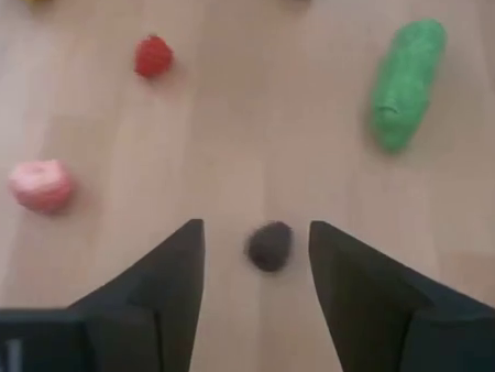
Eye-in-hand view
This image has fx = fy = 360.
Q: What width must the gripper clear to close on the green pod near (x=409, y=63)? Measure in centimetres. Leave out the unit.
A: 2.8
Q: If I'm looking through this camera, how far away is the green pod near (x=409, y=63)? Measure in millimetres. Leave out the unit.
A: 201
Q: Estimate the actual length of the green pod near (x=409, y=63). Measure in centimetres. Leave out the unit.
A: 8.2
